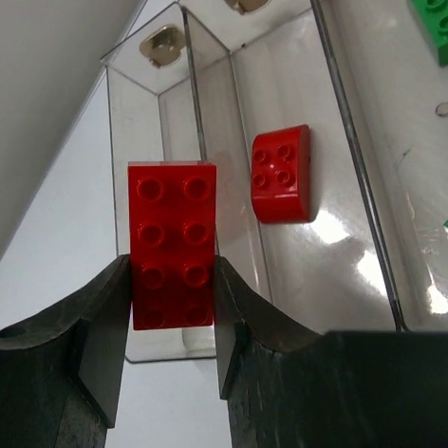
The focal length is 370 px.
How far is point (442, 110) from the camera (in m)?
0.20
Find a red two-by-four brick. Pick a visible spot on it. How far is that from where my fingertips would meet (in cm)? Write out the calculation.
Where the fingertips would meet: at (172, 265), depth ≈ 14.9 cm
Red two-by-four brick: at (172, 234), depth ≈ 13.5 cm
Ahead = object depth − fingertip depth = 13.5 − 14.9 = -1.4 cm
Right of the fingertips ≈ 0.1 cm
Down from the fingertips ≈ -1.3 cm
Straight-line distance = √(ahead² + right² + down²) = √((-1.4)² + 0.1² + (-1.3)²) = 1.9 cm
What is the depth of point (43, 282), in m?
0.40
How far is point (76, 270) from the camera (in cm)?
36.4
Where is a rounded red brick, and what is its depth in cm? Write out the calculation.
Location: (284, 176)
Edges: (280, 130), (280, 223)
Span in the image = 223 − 130 = 93 px
Actual span ≈ 5.8 cm
Depth = focal length × actual span ÷ span in the image = 370 × 5.8 ÷ 93 = 23.1 cm
